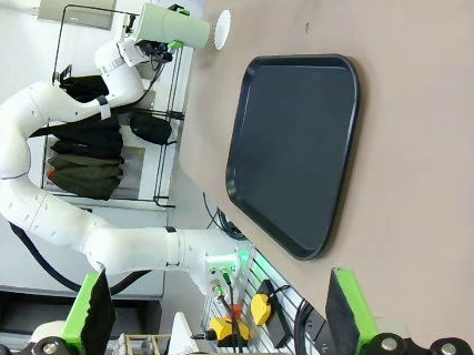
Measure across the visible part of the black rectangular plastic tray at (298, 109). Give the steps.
Physical size ≈ 26.5 cm
Edges: (274, 238), (308, 55)
Apparent size = √((308 − 274)² + (238 − 55)²) = 186 px
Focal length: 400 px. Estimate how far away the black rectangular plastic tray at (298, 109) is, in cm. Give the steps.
Depth = focal length × physical size ÷ apparent size = 400 × 26.5 ÷ 186 = 57.0 cm
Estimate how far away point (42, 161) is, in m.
4.07
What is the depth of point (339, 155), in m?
0.47
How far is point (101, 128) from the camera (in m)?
3.97
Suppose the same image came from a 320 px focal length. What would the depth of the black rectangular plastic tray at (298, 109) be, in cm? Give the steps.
Depth = focal length × physical size ÷ apparent size = 320 × 26.5 ÷ 186 = 45.6 cm
